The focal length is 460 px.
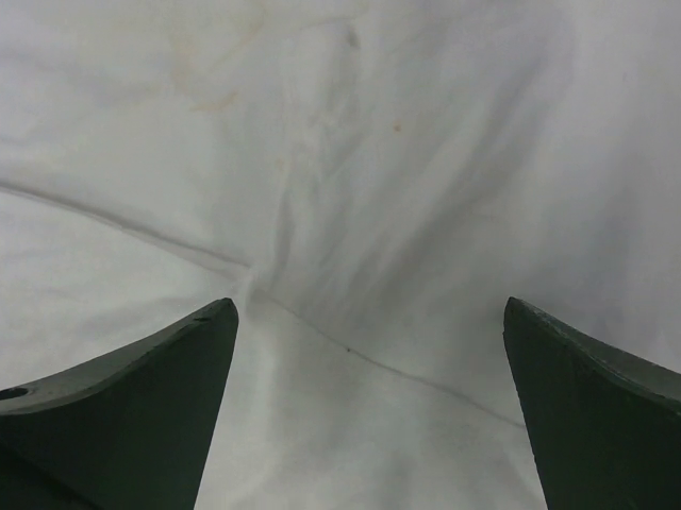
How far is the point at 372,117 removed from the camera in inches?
6.57

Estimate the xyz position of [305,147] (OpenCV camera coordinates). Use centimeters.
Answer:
(-1.3, -4.0, 17.3)

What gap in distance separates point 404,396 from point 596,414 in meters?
0.09

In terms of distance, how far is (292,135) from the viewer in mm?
174

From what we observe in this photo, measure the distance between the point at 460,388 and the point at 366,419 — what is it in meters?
0.04

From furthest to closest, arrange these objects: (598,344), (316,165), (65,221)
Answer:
1. (65,221)
2. (316,165)
3. (598,344)

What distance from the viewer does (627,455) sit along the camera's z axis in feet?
0.24

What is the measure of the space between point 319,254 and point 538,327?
3.31 inches

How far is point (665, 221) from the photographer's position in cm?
14.4

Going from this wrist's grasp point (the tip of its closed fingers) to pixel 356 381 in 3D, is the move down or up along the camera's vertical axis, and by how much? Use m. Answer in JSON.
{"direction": "down", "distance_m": 0.029}

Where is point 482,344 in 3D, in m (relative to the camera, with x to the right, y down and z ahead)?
(0.050, 0.032, 0.159)

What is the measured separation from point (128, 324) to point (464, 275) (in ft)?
0.44

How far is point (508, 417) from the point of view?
0.517 ft

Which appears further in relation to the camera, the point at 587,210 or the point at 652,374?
the point at 587,210

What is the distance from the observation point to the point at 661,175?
14.4 cm

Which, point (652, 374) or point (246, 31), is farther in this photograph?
point (246, 31)

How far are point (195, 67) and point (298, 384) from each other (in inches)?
5.08

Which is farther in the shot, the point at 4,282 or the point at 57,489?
the point at 4,282

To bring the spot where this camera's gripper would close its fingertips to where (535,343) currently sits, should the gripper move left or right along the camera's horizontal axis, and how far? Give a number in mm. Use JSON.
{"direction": "right", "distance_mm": 42}

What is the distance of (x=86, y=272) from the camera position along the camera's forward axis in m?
0.20

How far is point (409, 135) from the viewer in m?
0.16

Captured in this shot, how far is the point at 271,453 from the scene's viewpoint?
0.586 ft

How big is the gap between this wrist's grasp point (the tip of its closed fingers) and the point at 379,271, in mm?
22

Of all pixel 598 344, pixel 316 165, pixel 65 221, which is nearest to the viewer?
pixel 598 344

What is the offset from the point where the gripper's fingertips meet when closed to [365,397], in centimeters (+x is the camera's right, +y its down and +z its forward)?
(0.0, 3.5, 2.0)

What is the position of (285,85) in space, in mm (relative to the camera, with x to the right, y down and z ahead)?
(-20, -64, 175)

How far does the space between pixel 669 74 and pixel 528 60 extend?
4.6 cm
